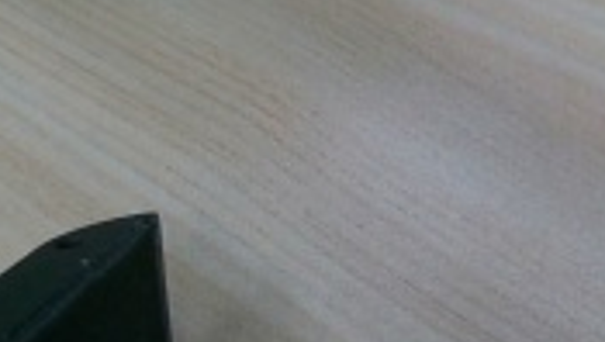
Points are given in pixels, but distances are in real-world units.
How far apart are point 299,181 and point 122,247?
40 mm

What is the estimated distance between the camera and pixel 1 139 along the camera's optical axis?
12.4 centimetres

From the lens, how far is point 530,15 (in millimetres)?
119

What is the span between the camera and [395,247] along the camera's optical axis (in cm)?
10.5

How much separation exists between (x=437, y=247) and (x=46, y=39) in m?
0.07

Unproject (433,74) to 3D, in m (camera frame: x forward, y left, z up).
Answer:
(0.117, -0.021, 0.015)

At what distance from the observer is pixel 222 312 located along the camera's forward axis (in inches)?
4.12

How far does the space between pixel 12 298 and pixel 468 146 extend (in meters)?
0.07

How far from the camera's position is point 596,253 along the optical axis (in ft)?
0.32

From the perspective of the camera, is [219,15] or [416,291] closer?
[416,291]

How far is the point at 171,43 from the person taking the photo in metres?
0.13

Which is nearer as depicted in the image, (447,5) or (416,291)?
(416,291)

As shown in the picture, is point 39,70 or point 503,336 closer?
point 503,336

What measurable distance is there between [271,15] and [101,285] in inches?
2.65

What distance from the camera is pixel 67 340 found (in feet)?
0.22

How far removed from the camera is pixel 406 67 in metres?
0.12

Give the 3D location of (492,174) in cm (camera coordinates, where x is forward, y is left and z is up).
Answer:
(10.7, -2.8, 0.0)

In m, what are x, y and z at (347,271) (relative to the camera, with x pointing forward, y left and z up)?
(0.104, -0.007, -0.014)

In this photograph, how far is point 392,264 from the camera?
0.340 feet
